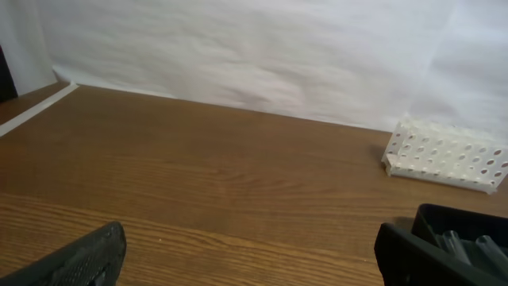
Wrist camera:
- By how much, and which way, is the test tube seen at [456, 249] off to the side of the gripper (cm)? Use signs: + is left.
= -24.3
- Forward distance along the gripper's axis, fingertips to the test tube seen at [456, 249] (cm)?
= 16.5
